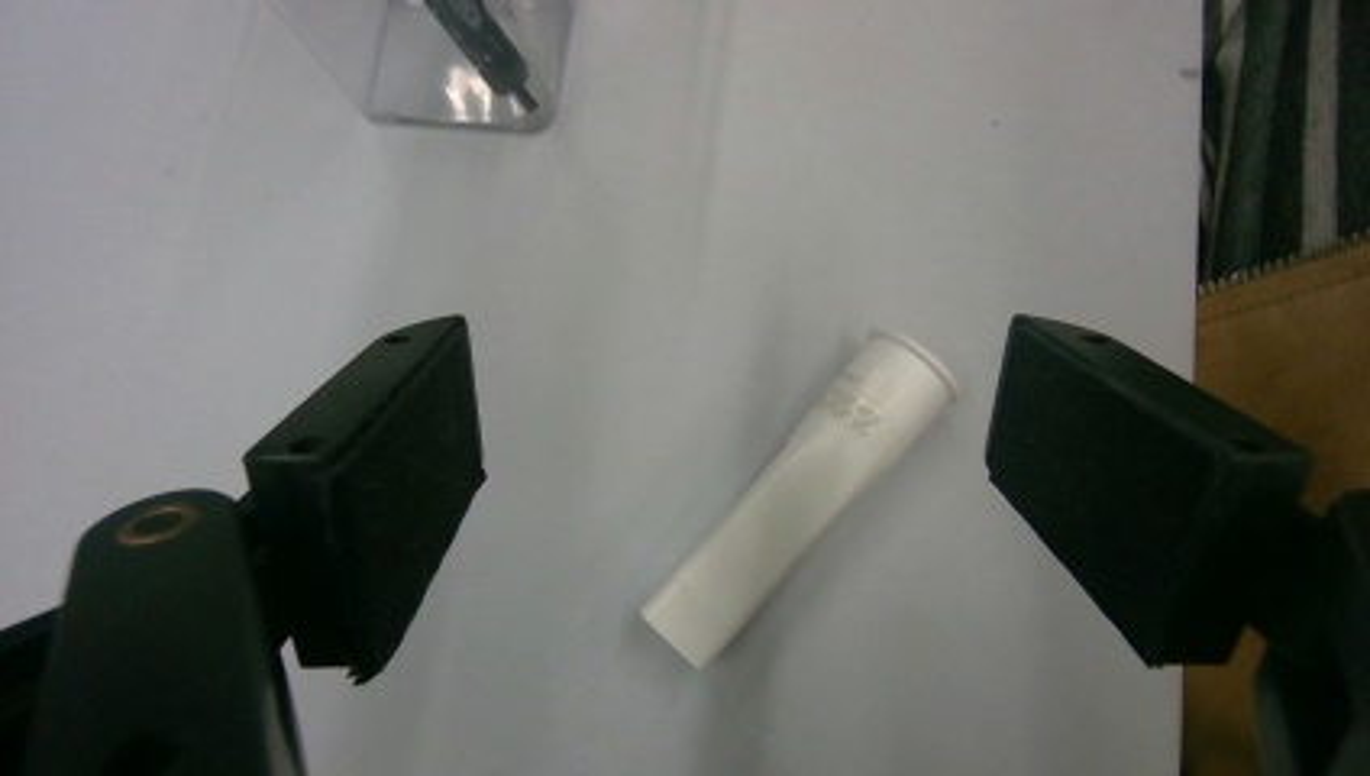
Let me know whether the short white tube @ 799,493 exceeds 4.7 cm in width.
nope
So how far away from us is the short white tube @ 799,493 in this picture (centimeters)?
16.1 cm
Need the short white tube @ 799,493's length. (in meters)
0.089 m
